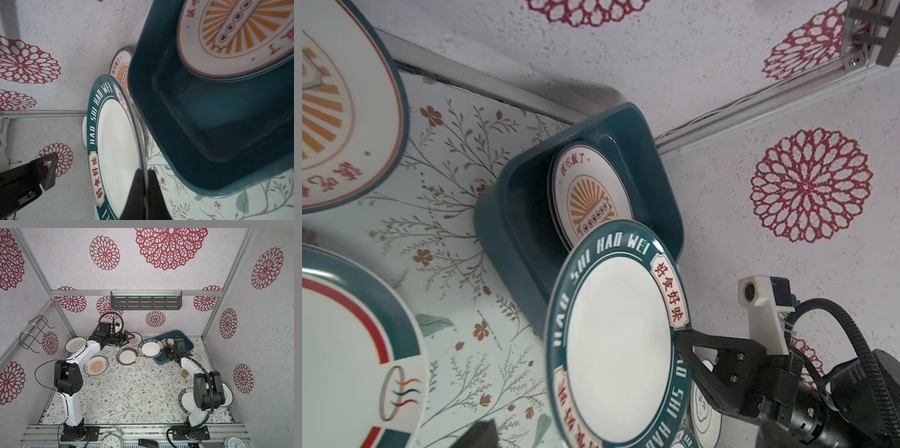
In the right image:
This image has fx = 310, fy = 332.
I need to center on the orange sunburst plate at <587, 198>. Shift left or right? left
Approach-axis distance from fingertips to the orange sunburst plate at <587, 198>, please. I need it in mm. 367
